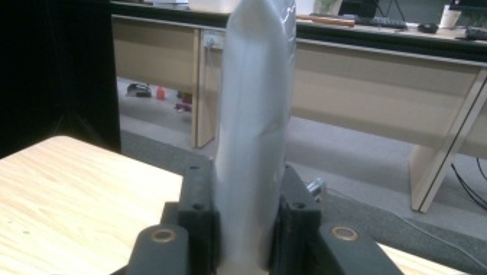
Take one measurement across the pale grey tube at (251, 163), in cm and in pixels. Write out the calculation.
True size ≈ 1.6 cm
Edge pixels: (216, 160), (283, 167)
Size in the image = sqrt((283 - 216)^2 + (167 - 160)^2) = 67 px
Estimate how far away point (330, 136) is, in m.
2.17
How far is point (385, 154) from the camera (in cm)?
198.7
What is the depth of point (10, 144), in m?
1.33
